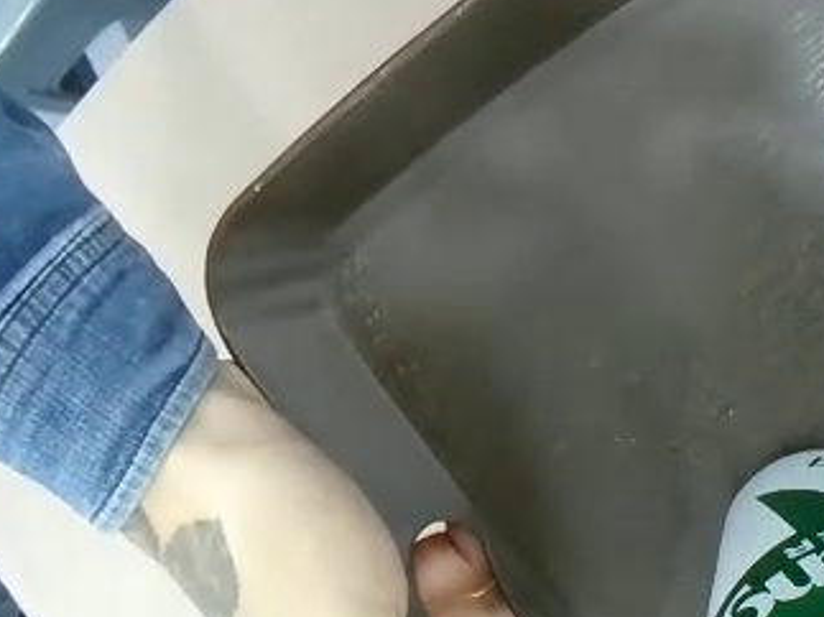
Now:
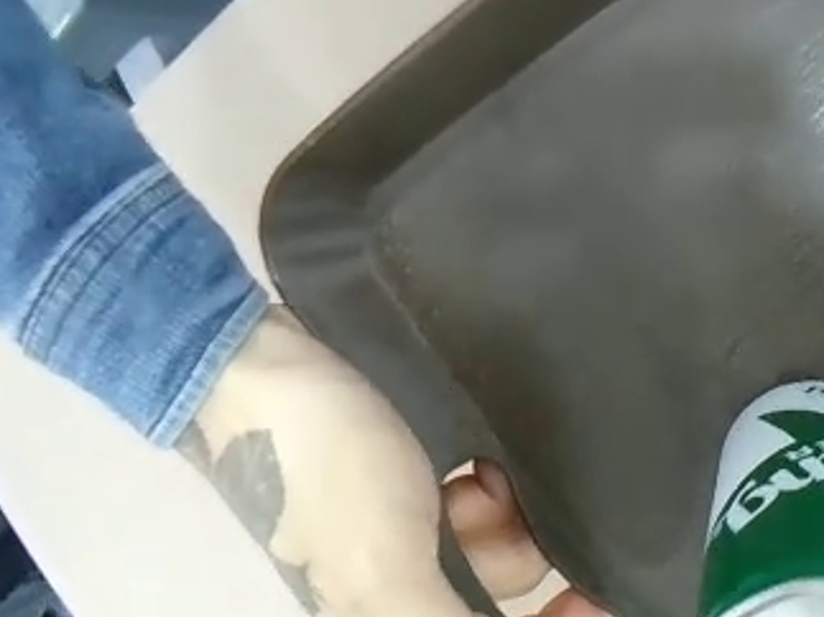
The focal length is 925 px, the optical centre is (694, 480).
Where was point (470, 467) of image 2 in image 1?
[441, 527]
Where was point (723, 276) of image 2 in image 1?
[719, 327]
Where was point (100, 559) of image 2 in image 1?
[69, 583]
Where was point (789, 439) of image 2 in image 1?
[789, 530]
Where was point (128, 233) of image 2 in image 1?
[59, 299]
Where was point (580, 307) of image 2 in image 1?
[560, 360]
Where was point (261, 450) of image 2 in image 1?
[212, 541]
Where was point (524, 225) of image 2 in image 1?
[496, 269]
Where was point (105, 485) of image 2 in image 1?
[70, 508]
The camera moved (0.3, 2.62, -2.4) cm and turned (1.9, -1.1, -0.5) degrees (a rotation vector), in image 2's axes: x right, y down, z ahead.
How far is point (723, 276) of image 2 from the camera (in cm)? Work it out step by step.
Match in image 1: (719, 327)
Lens distortion: small
Without the rotation = (719, 327) rotated by (-1.9, 1.1, 0.5) degrees = (738, 359)
Shift in y = 359 - 276 = 83 px
Pixels from centre = 359 - 480 = -121 px
Depth = (focal length * move down - pixels from centre * move ahead) / shift = (925 * 2.62 - (-121) * (-2.4)) / 83 = (2423.5 - 290.4) / 83 = 2133.1 / 83 = 25.7 cm
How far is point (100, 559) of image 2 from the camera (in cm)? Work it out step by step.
Match in image 1: (69, 583)
Lens distortion: too large to triangulate
Depth: about 51.5 cm
